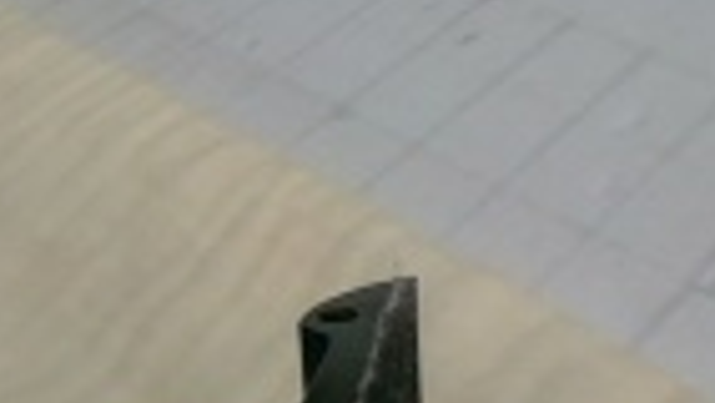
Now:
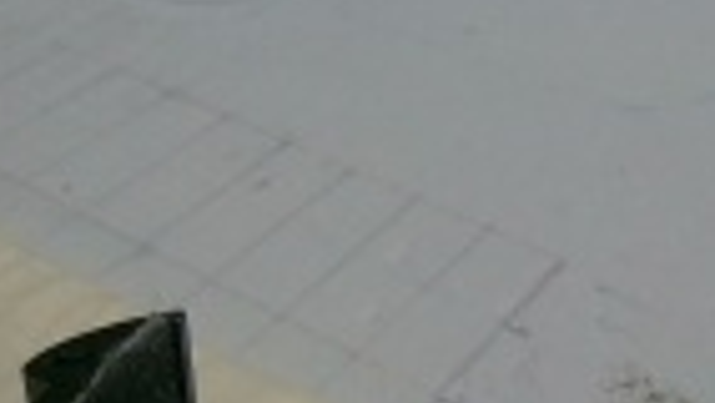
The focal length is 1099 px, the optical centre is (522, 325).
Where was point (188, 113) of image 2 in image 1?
out of view
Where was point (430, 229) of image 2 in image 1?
[665, 89]
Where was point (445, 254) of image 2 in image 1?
[685, 117]
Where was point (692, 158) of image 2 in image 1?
out of view
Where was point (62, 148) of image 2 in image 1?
[246, 1]
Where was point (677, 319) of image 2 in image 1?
out of view
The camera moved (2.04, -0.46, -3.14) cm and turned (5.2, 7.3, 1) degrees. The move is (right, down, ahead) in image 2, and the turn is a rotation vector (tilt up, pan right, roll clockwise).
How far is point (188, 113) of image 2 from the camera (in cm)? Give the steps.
Same point in image 1: out of view, so can't triangulate
Estimated depth ≈ 27.4 cm
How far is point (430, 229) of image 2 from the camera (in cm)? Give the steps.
Same point in image 1: (665, 89)
Lens distortion: small
Without the rotation = (665, 89) rotated by (-5.2, -7.3, -1) degrees = (520, 192)
Disparity in x = 520 - 430 = 90 px
Pixels from centre = 520 - 522 = -2 px
Depth = (focal length · move right - pixels from centre · move ahead) / disparity = (1099 · 2.04 - (-2) · (-3.14)) / 90 = (2241.96 - 6.28) / 90 = 2235.68 / 90 = 24.8 cm
